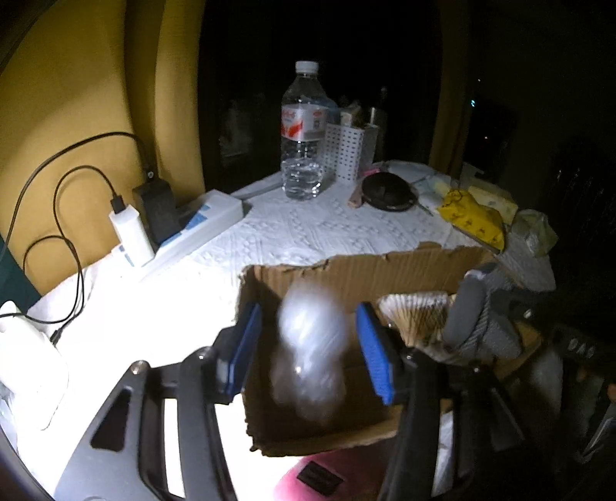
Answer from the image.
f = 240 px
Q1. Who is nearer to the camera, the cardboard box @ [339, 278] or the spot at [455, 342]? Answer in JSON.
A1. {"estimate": "spot at [455, 342]"}

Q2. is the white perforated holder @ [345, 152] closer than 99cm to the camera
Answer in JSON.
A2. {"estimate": true}

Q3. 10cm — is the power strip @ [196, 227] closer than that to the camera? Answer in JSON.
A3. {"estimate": false}

